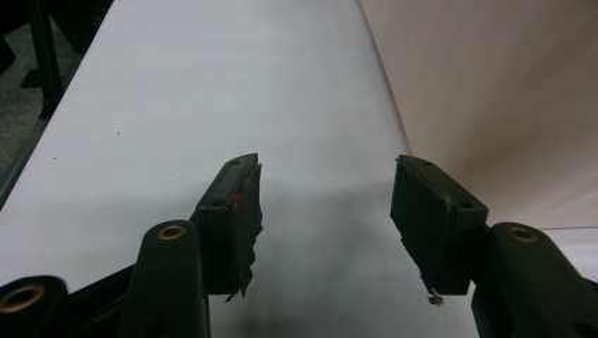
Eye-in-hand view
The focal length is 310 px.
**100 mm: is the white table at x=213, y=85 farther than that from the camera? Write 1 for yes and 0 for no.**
1

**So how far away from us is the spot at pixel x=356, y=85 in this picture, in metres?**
Around 0.176 m

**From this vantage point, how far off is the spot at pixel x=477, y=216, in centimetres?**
Around 6.8 cm

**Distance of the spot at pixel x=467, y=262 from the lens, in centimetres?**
Around 7.3 cm

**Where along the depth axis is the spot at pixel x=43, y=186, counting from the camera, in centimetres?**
Around 13.4 cm

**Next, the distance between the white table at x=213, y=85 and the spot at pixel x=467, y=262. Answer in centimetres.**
Around 15.2 cm

